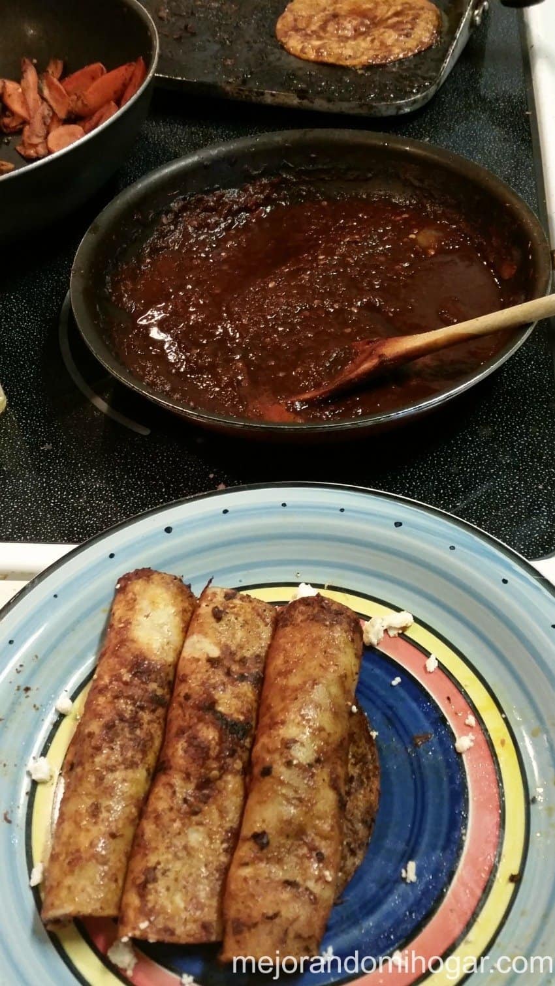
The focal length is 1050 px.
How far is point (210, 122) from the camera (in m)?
0.813
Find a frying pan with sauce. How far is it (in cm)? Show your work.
Position in the image: (324, 181)
Edge pixels: (71, 284), (541, 233)
Apparent size = sqrt((541 - 71)^2 + (284 - 233)^2) = 473 px
Physical size ≈ 28.9 cm
Depth = focal length * physical size / apparent size = 1050 * 28.9 / 473 = 64.2 cm
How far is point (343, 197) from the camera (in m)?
0.689
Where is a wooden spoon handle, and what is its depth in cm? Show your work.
Position in the image: (425, 344)
Edge pixels: (290, 400), (553, 298)
Apparent size = sqrt((553 - 290)^2 + (400 - 298)^2) = 282 px
Physical size ≈ 14.8 cm
Depth = focal length * physical size / apparent size = 1050 * 14.8 / 282 = 55.1 cm
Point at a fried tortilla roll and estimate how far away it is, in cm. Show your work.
Position in the image: (296, 785)
Edge pixels: (269, 953), (323, 598)
Apparent size = sqrt((323 - 269)^2 + (953 - 598)^2) = 359 px
Physical size ≈ 14.1 cm
Depth = focal length * physical size / apparent size = 1050 * 14.1 / 359 = 41.2 cm
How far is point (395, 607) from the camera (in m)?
0.476
